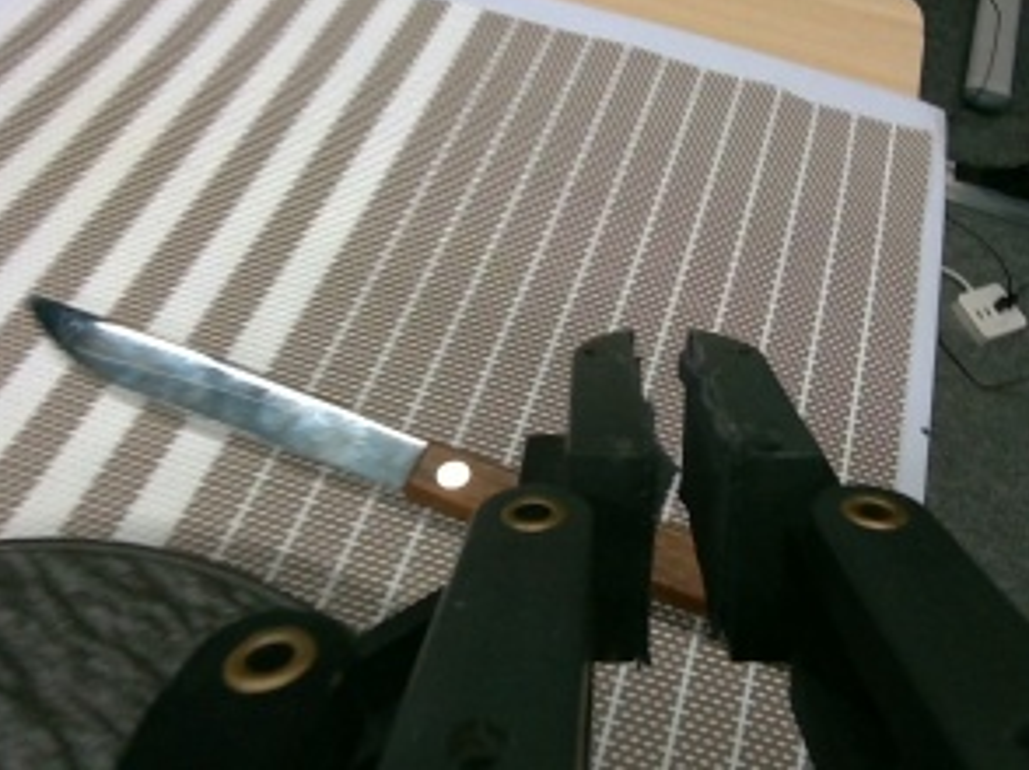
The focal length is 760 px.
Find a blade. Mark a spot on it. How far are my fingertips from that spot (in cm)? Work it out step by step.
Where the fingertips would meet: at (657, 392), depth ~ 11.2 cm
Blade: at (141, 362), depth ~ 18.2 cm
Forward = object depth - fingertip depth = 18.2 - 11.2 = 7.0 cm
Right of the fingertips ~ -11.8 cm
Down from the fingertips ~ -0.3 cm
Straight-line distance = sqrt(forward**2 + right**2 + down**2) = sqrt(7.0**2 + (-11.8)**2 + (-0.3)**2) = 13.7 cm
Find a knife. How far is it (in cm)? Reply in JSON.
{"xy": [446, 477], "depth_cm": 16.3}
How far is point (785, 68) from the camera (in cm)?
25.0
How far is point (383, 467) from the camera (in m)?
0.17
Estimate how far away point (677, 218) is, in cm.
21.4
